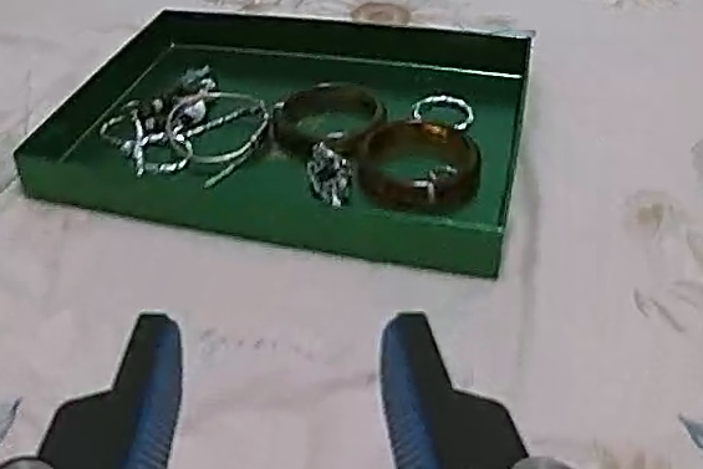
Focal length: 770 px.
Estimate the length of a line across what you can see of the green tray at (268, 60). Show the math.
Real size ≈ 30.2 cm
Opposite edges: (77, 90), (516, 158)
Size in pixels = sqrt((516 - 77)^2 + (158 - 90)^2) = 444 px
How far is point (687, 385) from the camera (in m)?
0.30
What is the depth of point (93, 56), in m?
0.62
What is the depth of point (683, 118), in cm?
47.8
